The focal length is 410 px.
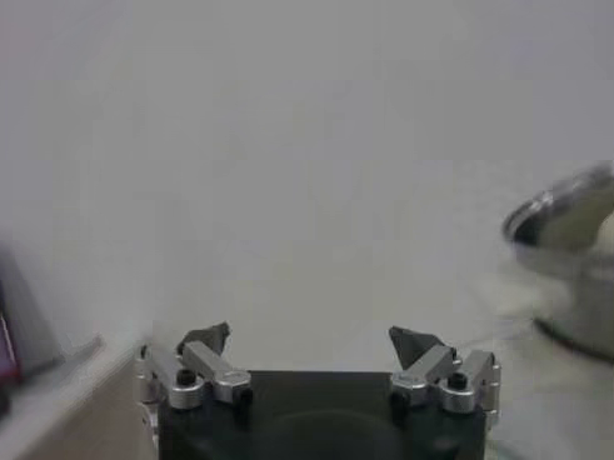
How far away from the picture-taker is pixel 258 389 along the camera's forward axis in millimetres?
155

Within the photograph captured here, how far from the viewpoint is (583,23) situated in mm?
544

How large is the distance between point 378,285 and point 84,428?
51.9 cm

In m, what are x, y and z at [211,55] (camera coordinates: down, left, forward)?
(-0.247, 0.135, 0.579)

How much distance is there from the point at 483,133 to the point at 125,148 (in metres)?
0.516

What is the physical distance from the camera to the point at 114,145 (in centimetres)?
60.8

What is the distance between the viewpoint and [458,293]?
0.604 meters

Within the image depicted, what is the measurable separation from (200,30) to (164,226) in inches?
11.34

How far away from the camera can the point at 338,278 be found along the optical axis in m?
0.612

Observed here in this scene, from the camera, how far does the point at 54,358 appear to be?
25.78 inches

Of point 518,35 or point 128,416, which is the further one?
point 128,416

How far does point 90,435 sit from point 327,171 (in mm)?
563

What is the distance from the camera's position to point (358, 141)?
1.916ft

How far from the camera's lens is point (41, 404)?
46.0 cm

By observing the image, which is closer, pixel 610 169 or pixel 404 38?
pixel 610 169

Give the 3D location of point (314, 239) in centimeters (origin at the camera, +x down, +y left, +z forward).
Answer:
(1.4, -1.0, 60.7)

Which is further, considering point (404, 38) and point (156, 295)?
point (156, 295)
